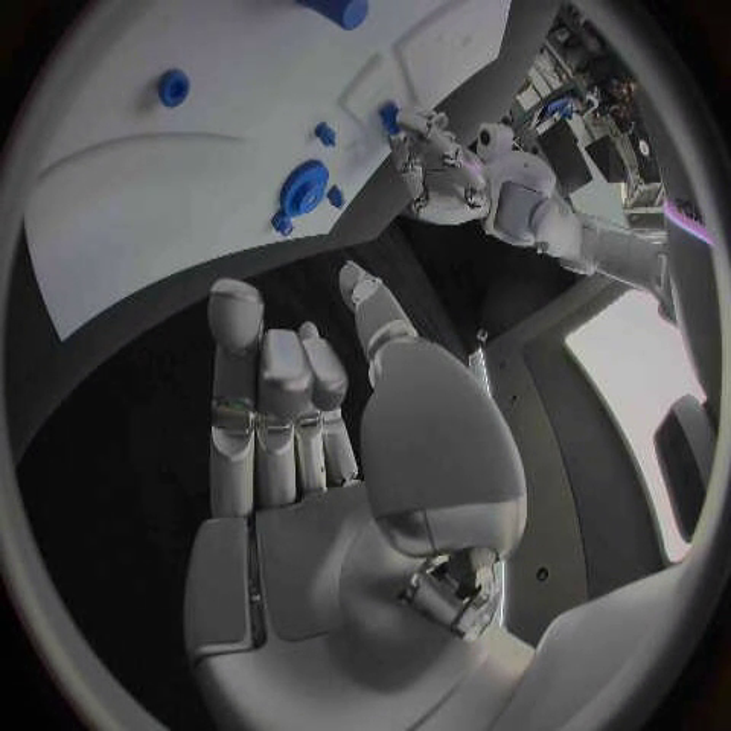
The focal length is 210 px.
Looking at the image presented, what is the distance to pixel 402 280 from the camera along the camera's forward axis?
182.0 centimetres

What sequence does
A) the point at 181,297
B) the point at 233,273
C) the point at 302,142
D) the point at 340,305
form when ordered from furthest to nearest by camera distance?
the point at 340,305
the point at 233,273
the point at 181,297
the point at 302,142

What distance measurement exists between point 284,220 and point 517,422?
95.53 inches

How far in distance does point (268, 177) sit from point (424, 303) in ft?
6.840

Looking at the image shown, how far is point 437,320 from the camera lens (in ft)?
7.192

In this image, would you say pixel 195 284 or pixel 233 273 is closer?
pixel 195 284

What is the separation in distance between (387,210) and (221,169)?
0.532 m

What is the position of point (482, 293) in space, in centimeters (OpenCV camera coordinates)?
(163.7, -76.1, 237.2)

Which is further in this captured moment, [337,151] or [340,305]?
[340,305]

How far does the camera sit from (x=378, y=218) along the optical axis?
53.9 centimetres

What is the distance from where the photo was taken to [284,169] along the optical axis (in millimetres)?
151

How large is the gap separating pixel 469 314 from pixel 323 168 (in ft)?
9.629

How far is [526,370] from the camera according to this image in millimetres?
1915

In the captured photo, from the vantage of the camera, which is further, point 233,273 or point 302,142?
point 233,273

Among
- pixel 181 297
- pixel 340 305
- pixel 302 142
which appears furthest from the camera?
pixel 340 305

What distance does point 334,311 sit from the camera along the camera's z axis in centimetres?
102.9

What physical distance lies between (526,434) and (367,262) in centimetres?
201.8

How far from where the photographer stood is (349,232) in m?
0.465

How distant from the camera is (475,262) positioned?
7.315 ft

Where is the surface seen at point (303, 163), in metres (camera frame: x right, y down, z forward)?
(-0.054, -0.159, 0.161)

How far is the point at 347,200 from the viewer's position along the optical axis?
301 mm

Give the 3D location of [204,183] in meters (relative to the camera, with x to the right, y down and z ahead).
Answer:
(-0.110, -0.103, 0.099)

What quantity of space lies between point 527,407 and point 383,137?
95.11 inches
